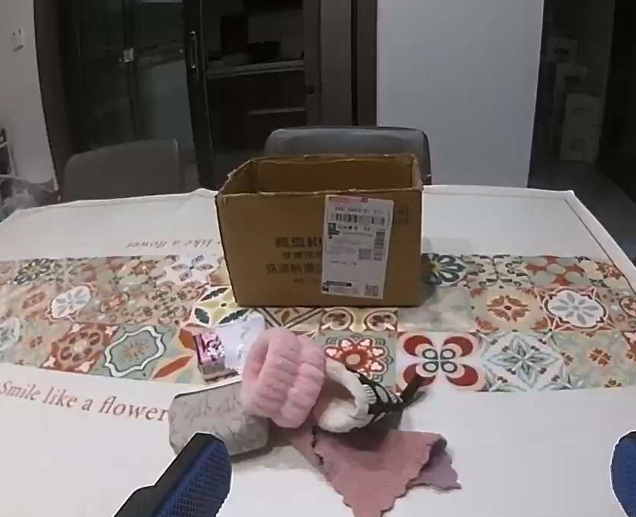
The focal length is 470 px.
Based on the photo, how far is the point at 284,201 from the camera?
0.51m

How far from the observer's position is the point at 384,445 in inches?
14.40

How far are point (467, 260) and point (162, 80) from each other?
5.693 feet

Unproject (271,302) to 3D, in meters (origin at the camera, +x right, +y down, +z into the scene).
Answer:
(-0.059, 0.055, 0.585)

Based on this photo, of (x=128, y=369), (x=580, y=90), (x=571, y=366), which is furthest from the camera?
(x=580, y=90)

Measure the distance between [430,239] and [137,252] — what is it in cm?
50.5

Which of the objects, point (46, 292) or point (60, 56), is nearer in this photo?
point (46, 292)

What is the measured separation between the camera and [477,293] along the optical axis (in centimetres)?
57.1

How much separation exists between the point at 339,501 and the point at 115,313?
17.03 inches

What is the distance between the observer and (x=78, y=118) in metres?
2.03

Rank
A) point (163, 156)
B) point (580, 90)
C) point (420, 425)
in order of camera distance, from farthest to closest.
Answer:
point (580, 90), point (163, 156), point (420, 425)

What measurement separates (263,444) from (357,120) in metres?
1.52

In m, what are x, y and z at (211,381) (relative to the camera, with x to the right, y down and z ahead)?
(-0.118, 0.128, 0.480)

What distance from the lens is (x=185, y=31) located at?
1.73 metres

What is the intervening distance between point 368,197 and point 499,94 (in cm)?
132.2

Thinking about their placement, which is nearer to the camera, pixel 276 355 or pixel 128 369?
pixel 276 355

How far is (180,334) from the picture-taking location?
560mm

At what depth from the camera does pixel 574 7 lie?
314.2 centimetres

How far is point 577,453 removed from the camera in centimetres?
33.4

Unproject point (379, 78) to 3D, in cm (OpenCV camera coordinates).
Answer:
(20.2, -66.2, 161.8)

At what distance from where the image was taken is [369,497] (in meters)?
0.33

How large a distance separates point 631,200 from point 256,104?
117.47 inches

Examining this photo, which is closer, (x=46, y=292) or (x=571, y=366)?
(x=571, y=366)
